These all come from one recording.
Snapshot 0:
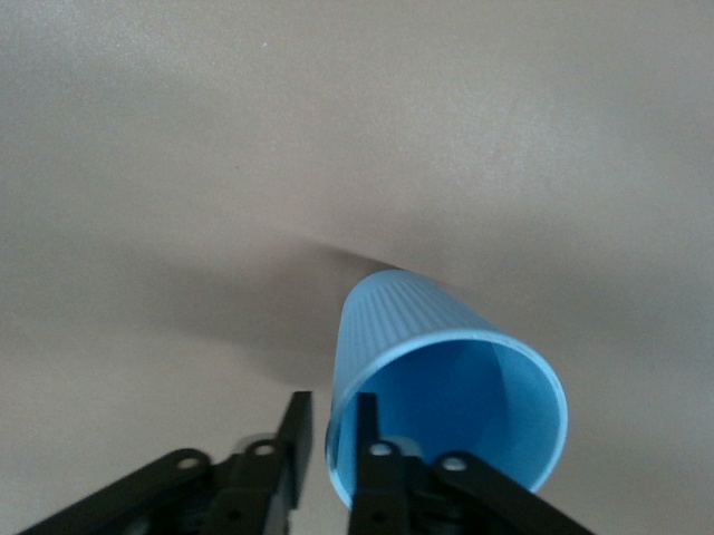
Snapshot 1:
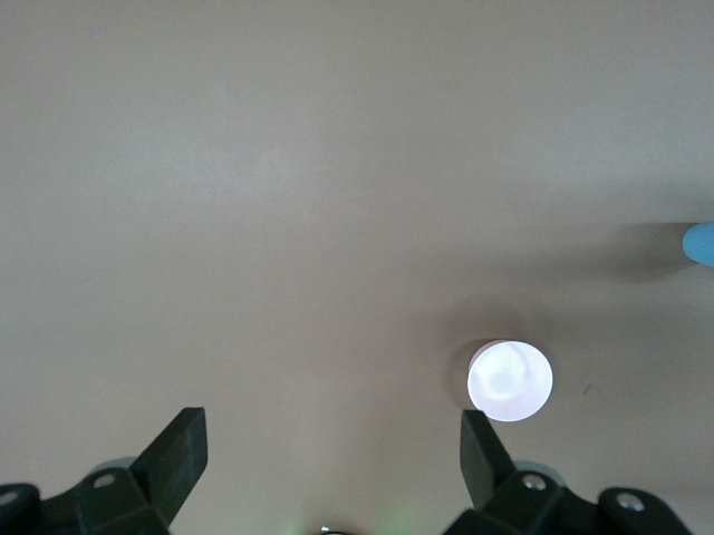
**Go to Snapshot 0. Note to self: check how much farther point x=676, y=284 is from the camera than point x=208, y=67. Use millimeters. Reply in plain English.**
Point x=676, y=284 is farther from the camera than point x=208, y=67 by 63 millimetres.

